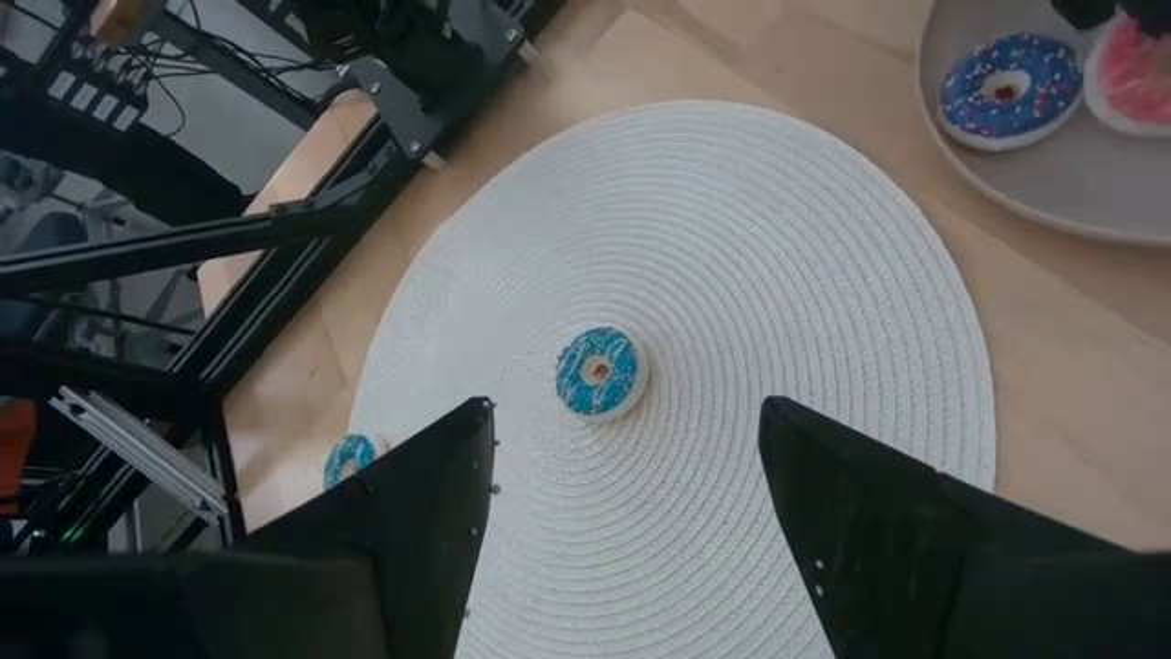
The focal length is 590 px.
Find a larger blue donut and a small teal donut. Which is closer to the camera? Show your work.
Larger blue donut: pixel (1007, 119), depth ≈ 23.6 cm
Small teal donut: pixel (604, 372), depth ≈ 29.6 cm
Compare the depths: 23.6 < 29.6
Closer: larger blue donut
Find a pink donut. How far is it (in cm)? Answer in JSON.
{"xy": [1128, 64], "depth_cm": 21.6}
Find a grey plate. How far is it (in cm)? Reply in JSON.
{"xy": [1084, 182], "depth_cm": 22.5}
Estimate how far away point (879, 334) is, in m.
0.25
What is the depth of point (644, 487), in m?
0.29
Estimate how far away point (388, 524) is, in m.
0.06
